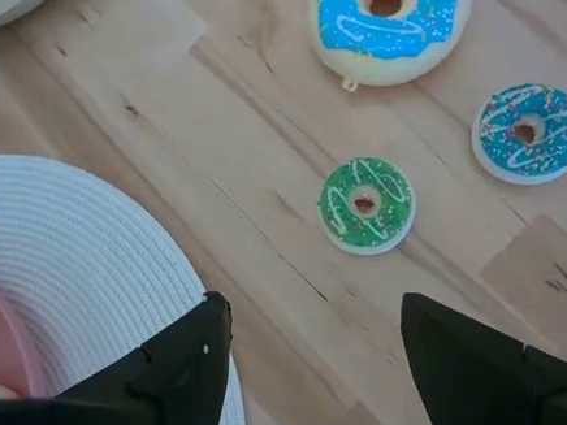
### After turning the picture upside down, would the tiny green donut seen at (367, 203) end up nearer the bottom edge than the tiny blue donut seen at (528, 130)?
no

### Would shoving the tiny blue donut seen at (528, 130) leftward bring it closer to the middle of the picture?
yes

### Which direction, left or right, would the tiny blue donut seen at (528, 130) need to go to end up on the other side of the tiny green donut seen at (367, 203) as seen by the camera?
left

